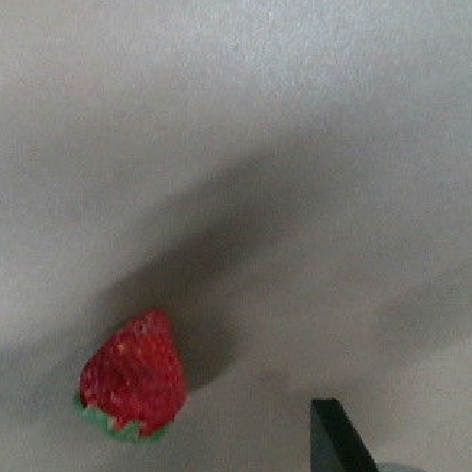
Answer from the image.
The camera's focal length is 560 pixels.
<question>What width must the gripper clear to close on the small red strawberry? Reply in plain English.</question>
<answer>A gripper closing on the small red strawberry needs an opening of about 1.2 inches.</answer>
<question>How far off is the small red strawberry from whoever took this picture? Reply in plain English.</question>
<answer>The small red strawberry appears at a camera distance of 6.5 inches.</answer>
